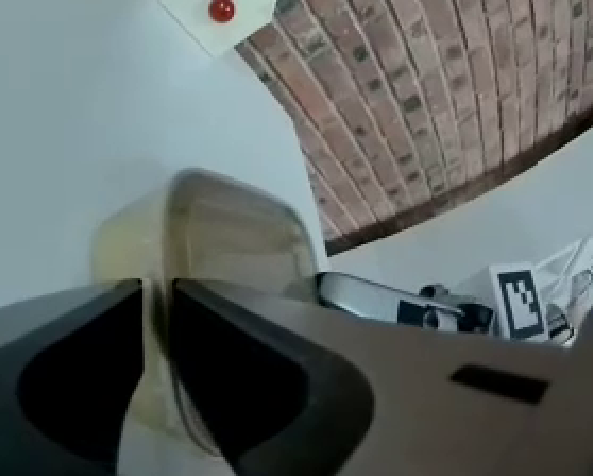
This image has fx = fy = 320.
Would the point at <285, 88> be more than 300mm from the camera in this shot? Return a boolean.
True

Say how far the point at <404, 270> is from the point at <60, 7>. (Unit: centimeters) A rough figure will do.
~97cm

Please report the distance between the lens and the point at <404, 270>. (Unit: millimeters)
~962mm

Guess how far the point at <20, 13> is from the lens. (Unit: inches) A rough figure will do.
~4in

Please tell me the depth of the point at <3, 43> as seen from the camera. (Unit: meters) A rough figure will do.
~0.10m

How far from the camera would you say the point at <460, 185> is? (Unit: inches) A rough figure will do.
~39in

